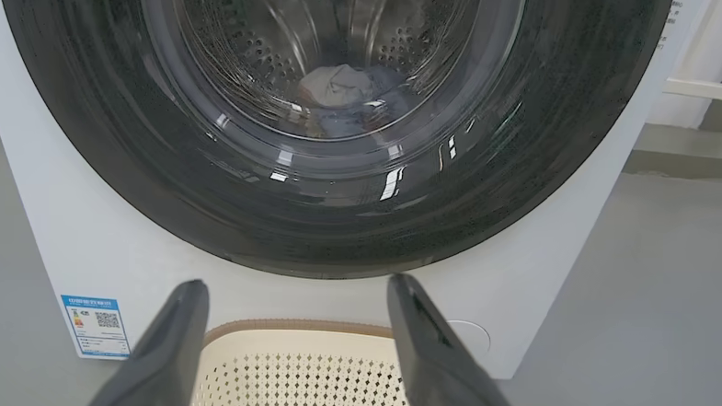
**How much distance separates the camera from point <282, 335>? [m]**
0.502 metres

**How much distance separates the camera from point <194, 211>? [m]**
0.404 metres

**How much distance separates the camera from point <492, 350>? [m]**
0.588 metres

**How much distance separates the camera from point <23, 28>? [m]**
0.306 metres

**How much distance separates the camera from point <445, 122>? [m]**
0.427 metres

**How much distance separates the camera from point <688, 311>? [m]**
0.846 metres

